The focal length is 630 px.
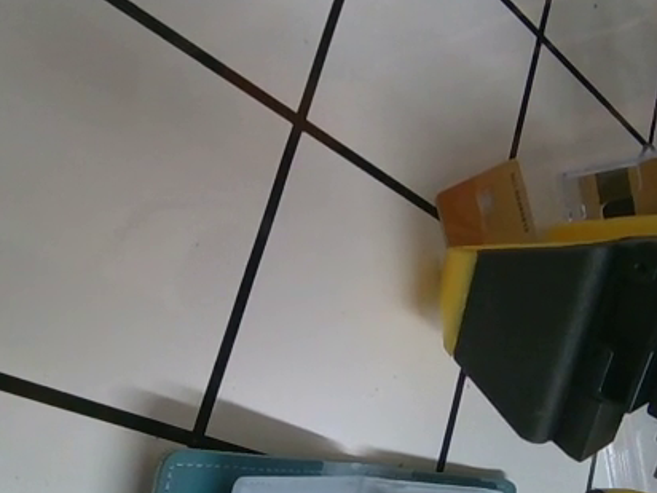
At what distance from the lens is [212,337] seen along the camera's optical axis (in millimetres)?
172

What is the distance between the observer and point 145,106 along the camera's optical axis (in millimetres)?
165

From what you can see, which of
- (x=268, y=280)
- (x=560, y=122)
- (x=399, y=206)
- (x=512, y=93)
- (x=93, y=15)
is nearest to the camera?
(x=93, y=15)

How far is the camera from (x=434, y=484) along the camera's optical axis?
209 mm

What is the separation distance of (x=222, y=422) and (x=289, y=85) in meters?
0.102

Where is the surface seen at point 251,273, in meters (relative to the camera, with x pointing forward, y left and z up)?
(0.182, 0.023, -0.008)

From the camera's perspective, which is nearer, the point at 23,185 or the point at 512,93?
the point at 23,185

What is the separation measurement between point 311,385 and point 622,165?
0.573 ft

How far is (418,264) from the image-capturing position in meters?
0.226

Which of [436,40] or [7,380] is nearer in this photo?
[7,380]

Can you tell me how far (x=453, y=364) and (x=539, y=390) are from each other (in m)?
0.057

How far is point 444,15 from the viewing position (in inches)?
9.64

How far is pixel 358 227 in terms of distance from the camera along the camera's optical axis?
0.686 feet

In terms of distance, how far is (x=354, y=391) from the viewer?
203mm

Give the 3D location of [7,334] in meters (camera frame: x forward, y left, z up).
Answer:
(0.138, 0.074, -0.020)

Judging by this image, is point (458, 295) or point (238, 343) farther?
point (458, 295)

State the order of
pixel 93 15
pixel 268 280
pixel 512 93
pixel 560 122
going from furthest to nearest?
pixel 560 122
pixel 512 93
pixel 268 280
pixel 93 15

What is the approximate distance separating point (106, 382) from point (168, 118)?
7.1 centimetres

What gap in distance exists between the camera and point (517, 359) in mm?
184

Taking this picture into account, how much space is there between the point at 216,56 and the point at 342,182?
0.056m

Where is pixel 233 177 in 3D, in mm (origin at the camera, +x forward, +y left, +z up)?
(180, 27, 20)

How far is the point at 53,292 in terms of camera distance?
145mm

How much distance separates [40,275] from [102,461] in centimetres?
4.9
